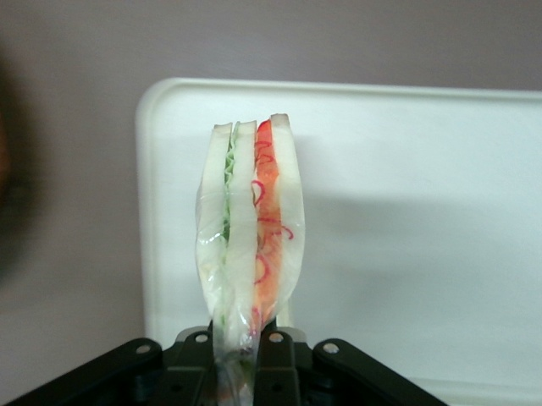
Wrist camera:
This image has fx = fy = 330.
depth of the spot at (188, 37)
(a) 71.2 in (b) 19.0 in (c) 9.8 in (d) 36.8 in
c
depth of the sandwich @ (250, 245)
(a) 5.4 in (b) 7.9 in
a
depth of the spot at (400, 359)
(a) 11.6 in (b) 5.3 in (c) 17.3 in (d) 7.8 in
a
depth of the spot at (511, 331)
(a) 17.8 in (b) 7.0 in (c) 4.4 in (d) 11.1 in
d
depth of the spot at (467, 323)
(a) 21.2 in (b) 11.2 in
b
